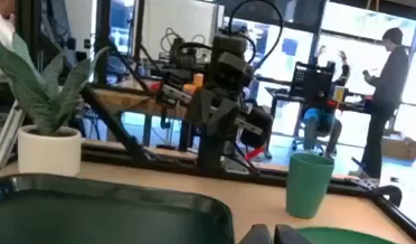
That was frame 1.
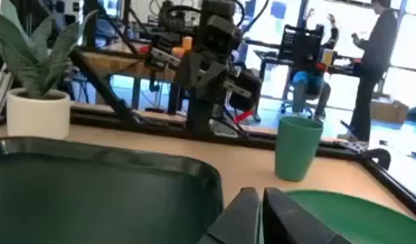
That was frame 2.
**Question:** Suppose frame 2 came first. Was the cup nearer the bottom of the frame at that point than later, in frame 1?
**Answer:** no

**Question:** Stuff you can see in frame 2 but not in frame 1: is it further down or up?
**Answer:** down

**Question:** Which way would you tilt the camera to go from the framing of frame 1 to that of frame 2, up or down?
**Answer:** down

